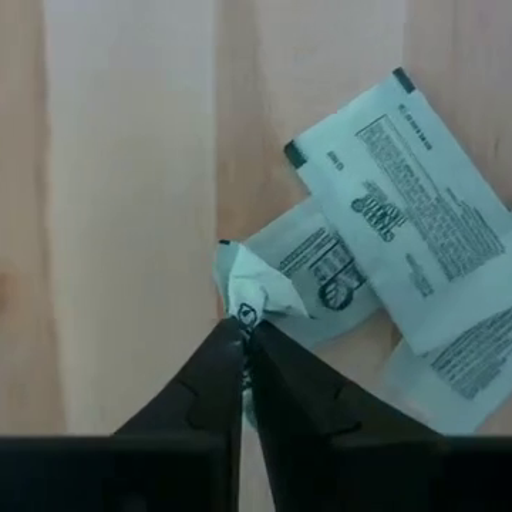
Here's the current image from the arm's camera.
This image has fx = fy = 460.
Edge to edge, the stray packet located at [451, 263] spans 3.5 centimeters.
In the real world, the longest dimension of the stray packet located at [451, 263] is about 6.2 centimeters.
